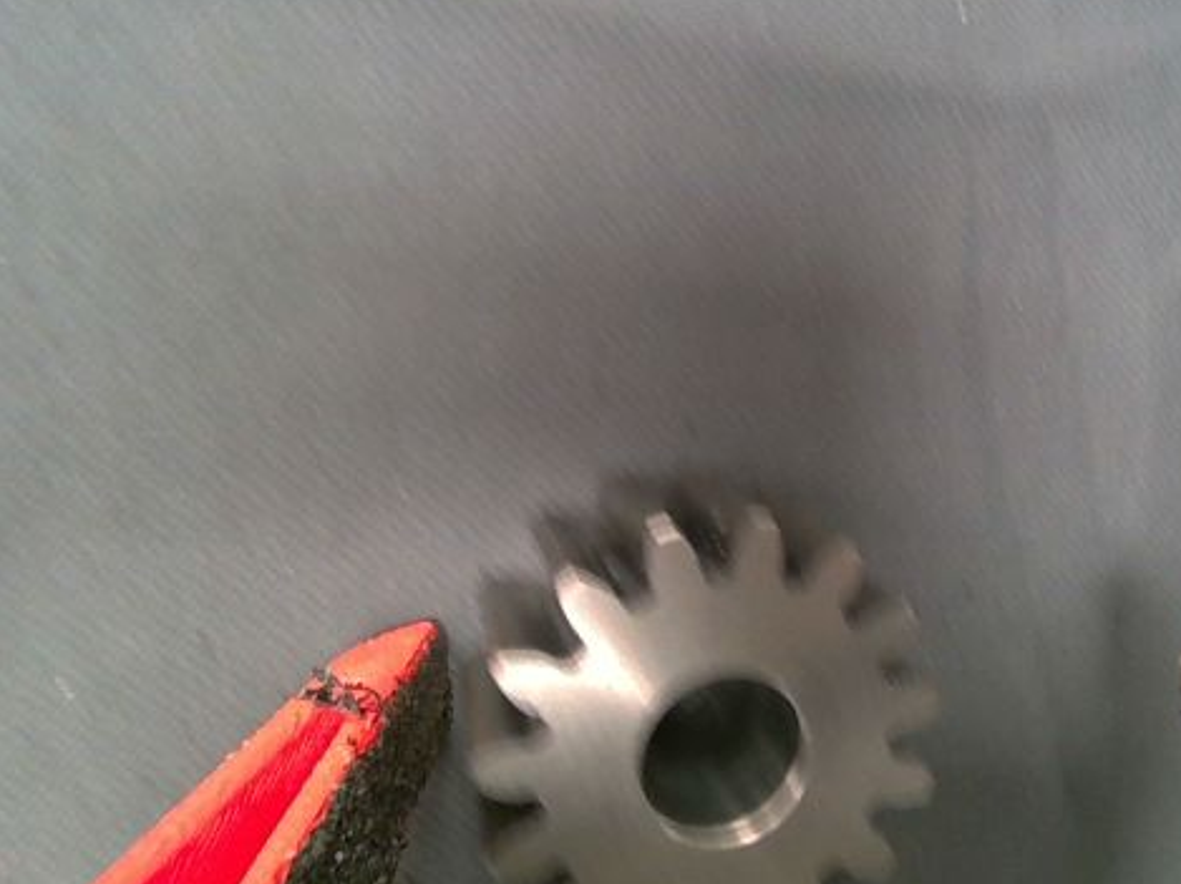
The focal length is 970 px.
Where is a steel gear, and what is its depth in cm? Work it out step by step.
Position in the image: (645, 666)
Opposite edges: (469, 741), (892, 741)
Span in pixels = 892 - 469 = 423 px
Actual span ≈ 4.2 cm
Distance = focal length * actual span / span in pixels = 970 * 4.2 / 423 = 9.6 cm
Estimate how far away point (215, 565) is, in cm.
9.4
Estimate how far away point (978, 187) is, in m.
0.116
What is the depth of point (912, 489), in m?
0.115
